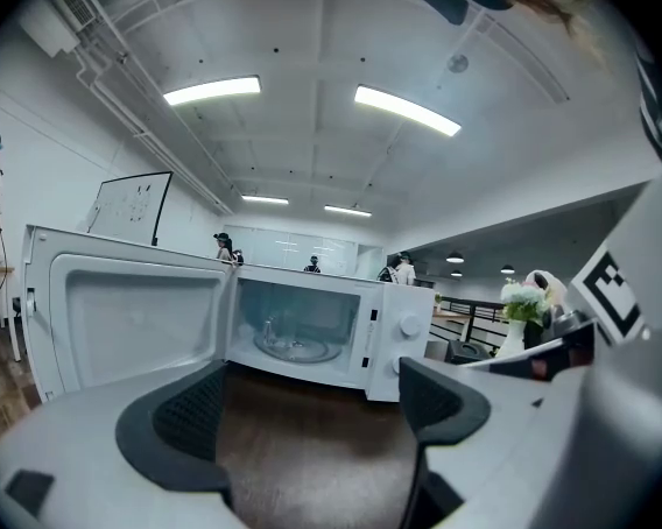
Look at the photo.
Determine the distance from the surface at 277,251 to the spot near 268,328. 5.09 metres
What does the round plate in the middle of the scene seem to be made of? Clear glass
Okay, the surface at 269,169 versus the surface at 180,141: which one's closer to the camera? The surface at 180,141, by the look of it.
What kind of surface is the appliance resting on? A dark brown, wood-look surface
Which of the surface at 277,251 or the spot near 268,328 is the shorter distance from the camera? The spot near 268,328 is closer.
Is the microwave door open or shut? The microwave door is wide open.
